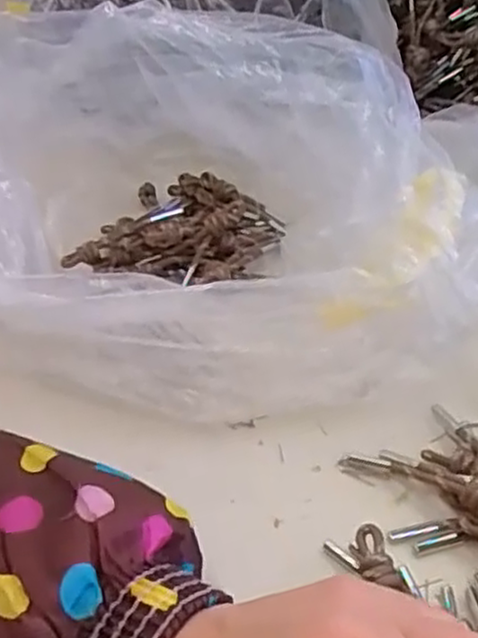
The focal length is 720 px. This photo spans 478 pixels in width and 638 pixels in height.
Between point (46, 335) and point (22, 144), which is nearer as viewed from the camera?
point (46, 335)

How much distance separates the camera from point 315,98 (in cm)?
47.4

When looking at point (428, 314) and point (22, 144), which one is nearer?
point (428, 314)

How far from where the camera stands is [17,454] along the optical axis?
305 mm

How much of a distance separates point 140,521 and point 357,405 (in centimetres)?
17.8

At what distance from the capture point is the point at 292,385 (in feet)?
1.328

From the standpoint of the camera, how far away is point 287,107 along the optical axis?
484 mm

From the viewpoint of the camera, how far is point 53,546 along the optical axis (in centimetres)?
25.3

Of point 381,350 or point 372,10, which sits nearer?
point 381,350

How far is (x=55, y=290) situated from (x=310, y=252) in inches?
6.33

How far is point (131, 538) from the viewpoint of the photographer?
0.259m

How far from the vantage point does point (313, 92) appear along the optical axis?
1.554 ft

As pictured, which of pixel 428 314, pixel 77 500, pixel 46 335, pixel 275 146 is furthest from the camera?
pixel 275 146

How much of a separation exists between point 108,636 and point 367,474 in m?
0.186

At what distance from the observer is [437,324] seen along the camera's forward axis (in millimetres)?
381

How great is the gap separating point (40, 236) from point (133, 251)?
7.5 centimetres

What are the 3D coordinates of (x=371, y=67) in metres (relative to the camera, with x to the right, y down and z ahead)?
(0.083, -0.158, 0.450)

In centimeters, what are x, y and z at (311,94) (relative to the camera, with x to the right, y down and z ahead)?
(4.8, -14.9, 47.3)

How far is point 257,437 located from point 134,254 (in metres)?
0.186

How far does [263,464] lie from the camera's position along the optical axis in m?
0.392

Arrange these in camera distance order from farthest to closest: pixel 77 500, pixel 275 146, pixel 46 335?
pixel 275 146 > pixel 46 335 > pixel 77 500

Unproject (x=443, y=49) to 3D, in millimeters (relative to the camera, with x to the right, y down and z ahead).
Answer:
(196, -258, 684)

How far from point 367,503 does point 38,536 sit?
0.583 ft
